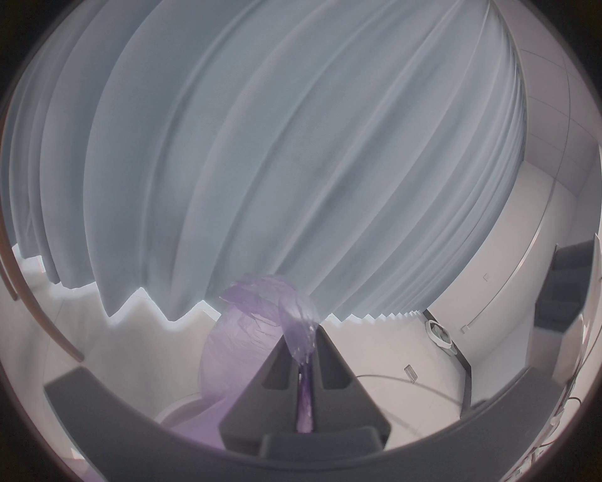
Now find how far the surface at (328,147) is from the surface at (228,263). I need it in cm.
34.5 centimetres
Now find how far the surface at (421,302) is from the surface at (262,93). I need it in cm.
180.8 centimetres
Now find how far the surface at (276,221) is from the surface at (438,184). I need it in cm.
54.4 centimetres
Which is the closer of the two, the surface at (276,221) or the surface at (421,302)?
the surface at (276,221)
I want to know how far the surface at (335,325) is from the camera. I need it in cm.
77.9 centimetres
How far off is the surface at (328,147) from whoever took this picture? I need it in cm.
27.1 centimetres
Looking at this photo, what's the depth of the surface at (228,263)? I need it in cm.
38.6 centimetres
